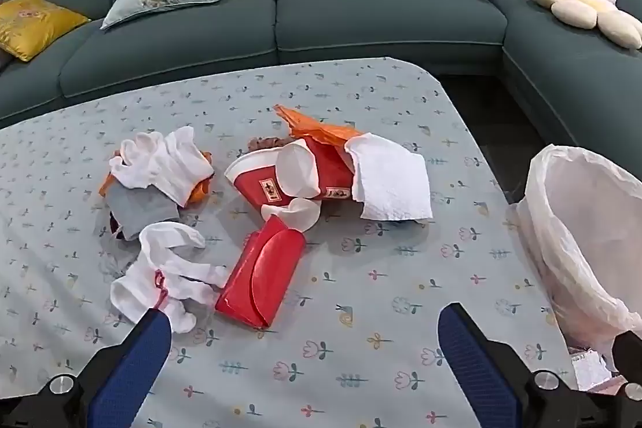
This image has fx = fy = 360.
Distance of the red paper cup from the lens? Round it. Around 14 inches.
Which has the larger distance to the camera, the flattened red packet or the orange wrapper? the orange wrapper
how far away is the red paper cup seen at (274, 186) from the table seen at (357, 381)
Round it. approx 8 inches
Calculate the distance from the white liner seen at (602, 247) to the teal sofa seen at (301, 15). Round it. It's about 35 inches.
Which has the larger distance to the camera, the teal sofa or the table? The teal sofa sits farther back.
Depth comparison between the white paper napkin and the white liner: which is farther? The white liner lies farther out.
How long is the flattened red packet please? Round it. Around 4 inches, longest side.
